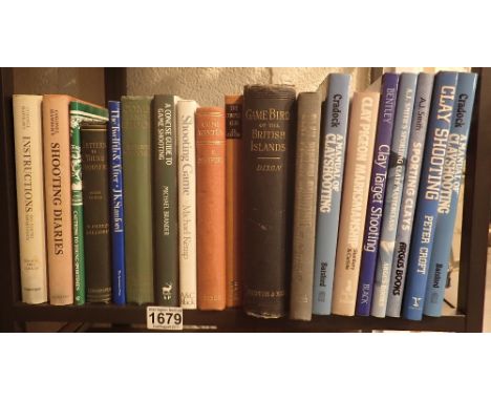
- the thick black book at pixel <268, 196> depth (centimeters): 46.3
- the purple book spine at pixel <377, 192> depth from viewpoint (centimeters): 46.8
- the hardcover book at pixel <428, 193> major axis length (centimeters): 24.4
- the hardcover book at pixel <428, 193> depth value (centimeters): 46.5
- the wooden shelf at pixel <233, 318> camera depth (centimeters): 48.9
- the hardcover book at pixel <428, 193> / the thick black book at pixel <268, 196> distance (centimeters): 15.6
